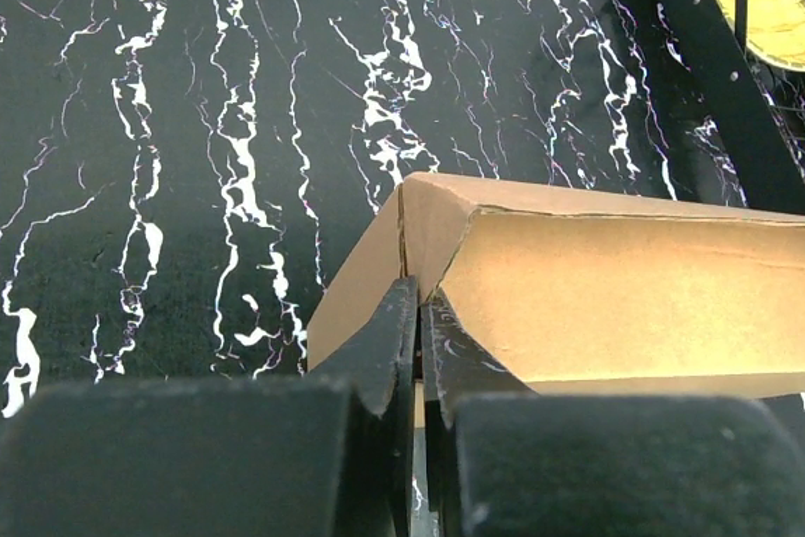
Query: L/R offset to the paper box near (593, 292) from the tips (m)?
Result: 0.055m to the right
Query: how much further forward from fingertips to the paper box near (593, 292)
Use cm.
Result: 1.8cm
